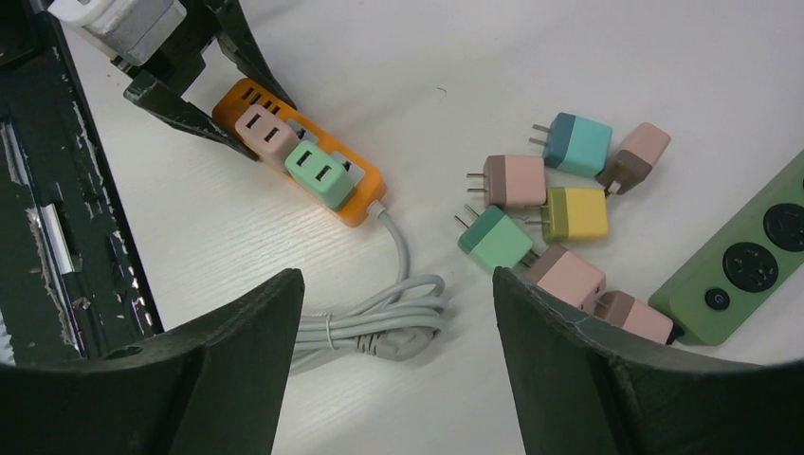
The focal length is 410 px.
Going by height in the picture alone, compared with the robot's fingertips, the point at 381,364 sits lower.
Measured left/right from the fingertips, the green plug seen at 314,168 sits 5.7 cm to the left.
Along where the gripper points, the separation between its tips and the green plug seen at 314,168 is 12.8 cm.
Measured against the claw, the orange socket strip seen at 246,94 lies left.
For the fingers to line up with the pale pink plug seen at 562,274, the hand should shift 12.1 cm to the right.
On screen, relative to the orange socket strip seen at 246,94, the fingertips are lower.
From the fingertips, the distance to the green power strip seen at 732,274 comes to 28.2 cm.
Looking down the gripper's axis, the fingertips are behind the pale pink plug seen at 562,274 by 8.2 cm.
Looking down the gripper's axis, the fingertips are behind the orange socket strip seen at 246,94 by 23.1 cm.
